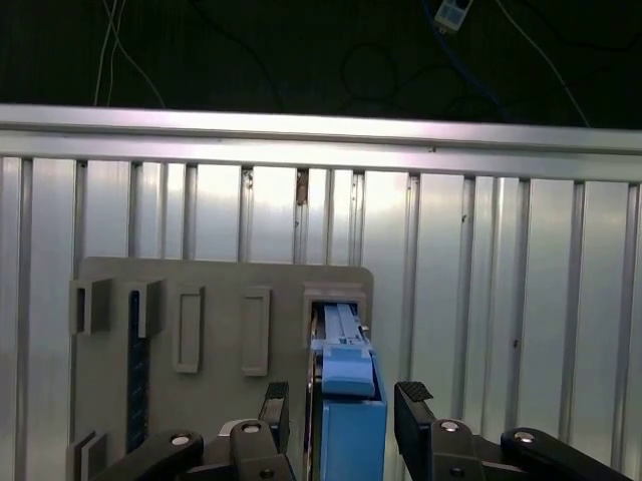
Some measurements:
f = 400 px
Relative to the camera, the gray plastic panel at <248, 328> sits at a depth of 273 millimeters.
